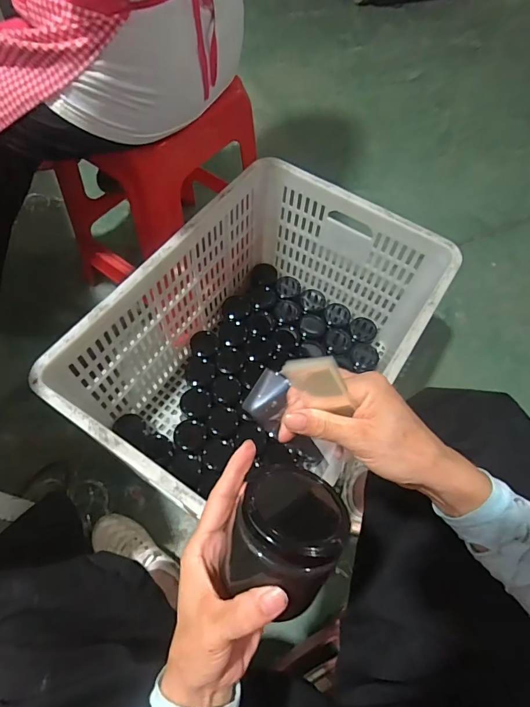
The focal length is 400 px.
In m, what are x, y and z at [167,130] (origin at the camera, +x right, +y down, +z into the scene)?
(-0.144, -0.328, 0.595)

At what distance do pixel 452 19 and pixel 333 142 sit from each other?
839 millimetres

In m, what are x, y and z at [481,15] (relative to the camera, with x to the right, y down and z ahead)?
(0.831, -1.293, 1.550)

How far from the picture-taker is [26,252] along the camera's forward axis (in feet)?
3.78

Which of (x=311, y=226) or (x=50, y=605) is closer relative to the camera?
(x=50, y=605)

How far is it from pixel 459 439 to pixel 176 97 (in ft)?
1.89

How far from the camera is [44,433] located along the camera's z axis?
86.8 cm

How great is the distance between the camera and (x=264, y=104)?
4.434ft

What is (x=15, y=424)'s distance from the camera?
0.86m

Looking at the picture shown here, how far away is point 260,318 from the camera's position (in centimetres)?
94.6

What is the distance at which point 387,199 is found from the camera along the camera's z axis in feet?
4.18

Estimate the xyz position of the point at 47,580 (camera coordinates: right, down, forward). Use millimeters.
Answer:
(-221, 231, 411)

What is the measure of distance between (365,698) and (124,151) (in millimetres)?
734

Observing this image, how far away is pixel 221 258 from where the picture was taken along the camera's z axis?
840 mm

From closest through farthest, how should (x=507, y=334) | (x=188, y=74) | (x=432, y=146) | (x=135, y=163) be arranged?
(x=188, y=74) → (x=135, y=163) → (x=507, y=334) → (x=432, y=146)

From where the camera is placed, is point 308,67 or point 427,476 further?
point 308,67

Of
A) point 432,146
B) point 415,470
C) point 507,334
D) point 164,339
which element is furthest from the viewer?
point 432,146

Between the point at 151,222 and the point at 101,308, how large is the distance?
189 mm

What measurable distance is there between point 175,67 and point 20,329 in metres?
0.96

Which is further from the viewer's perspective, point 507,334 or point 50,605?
point 507,334

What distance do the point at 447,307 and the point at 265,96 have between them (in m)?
0.92

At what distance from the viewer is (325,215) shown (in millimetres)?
799

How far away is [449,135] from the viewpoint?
1300mm
